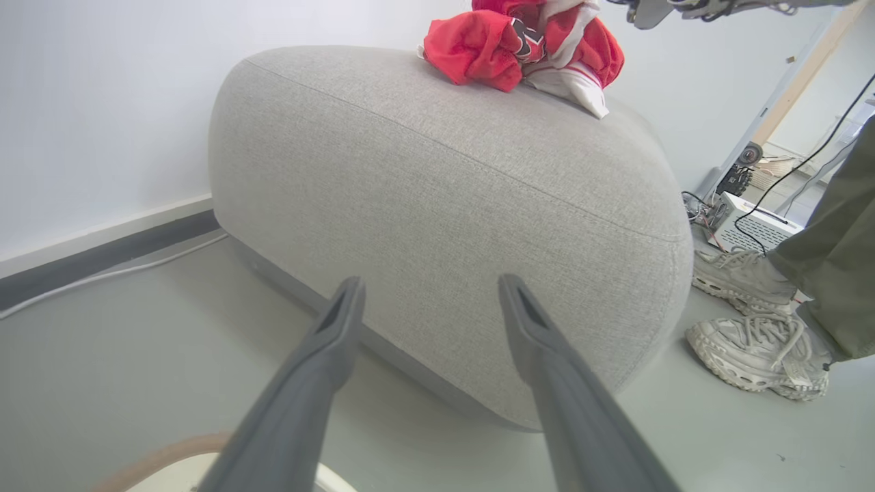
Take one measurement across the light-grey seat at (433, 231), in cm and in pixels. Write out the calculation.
Real size ≈ 51.7 cm
Opposite edges: (211, 178), (686, 293)
Size in pixels = sqrt((686 - 211)^2 + (293 - 178)^2) = 489 px
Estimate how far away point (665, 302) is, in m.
0.259
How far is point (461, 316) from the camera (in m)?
0.305
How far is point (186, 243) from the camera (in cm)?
55.5
